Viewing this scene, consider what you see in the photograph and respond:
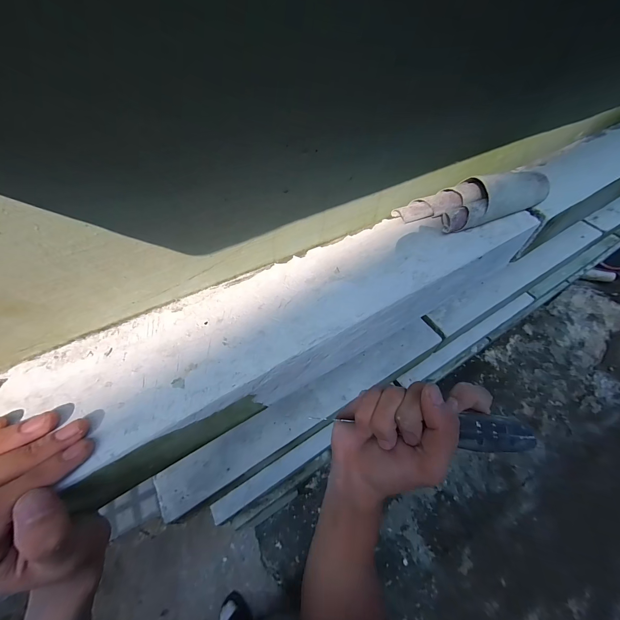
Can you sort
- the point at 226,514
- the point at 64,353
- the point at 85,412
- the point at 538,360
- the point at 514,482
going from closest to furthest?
the point at 85,412
the point at 64,353
the point at 226,514
the point at 514,482
the point at 538,360

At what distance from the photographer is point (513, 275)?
636 mm

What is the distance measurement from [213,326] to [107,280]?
77mm

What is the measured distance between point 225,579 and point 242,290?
1449mm

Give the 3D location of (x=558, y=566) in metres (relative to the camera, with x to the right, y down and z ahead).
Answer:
(1.027, 1.061, 1.178)

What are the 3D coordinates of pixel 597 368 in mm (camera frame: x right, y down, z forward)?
(1721, 351, 1708)

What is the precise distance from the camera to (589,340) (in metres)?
1.785

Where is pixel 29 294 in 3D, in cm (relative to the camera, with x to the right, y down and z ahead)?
(-16.7, -0.9, 17.0)

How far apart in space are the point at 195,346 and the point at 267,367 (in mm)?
57

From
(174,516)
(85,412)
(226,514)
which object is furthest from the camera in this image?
(226,514)

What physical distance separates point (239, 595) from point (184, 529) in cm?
33.8

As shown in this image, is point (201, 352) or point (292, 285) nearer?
point (201, 352)

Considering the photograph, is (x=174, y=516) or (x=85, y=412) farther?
(x=174, y=516)

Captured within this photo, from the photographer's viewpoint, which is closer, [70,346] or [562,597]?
[70,346]

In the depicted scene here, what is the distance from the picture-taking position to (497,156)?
0.338 metres

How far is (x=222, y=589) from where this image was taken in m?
1.129

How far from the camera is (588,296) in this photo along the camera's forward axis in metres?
1.936

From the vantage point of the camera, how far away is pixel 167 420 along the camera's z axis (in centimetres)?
18.7

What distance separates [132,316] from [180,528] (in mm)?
1440

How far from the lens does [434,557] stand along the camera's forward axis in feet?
3.898

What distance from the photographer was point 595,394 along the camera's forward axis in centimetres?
162.2

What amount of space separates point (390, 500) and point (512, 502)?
584mm

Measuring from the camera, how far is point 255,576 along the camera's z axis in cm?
114.8
